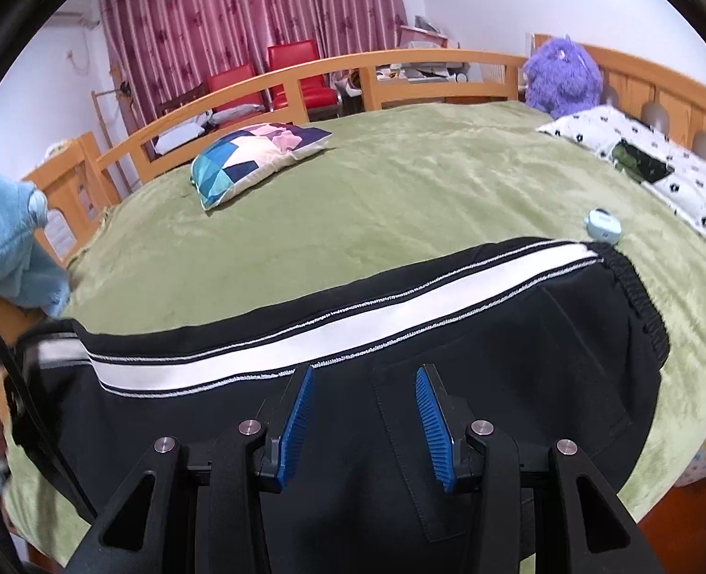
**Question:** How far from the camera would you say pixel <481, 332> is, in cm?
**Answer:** about 22.7 centimeters

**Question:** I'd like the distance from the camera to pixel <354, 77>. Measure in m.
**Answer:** about 1.534 meters

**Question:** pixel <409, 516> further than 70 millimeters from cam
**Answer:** yes

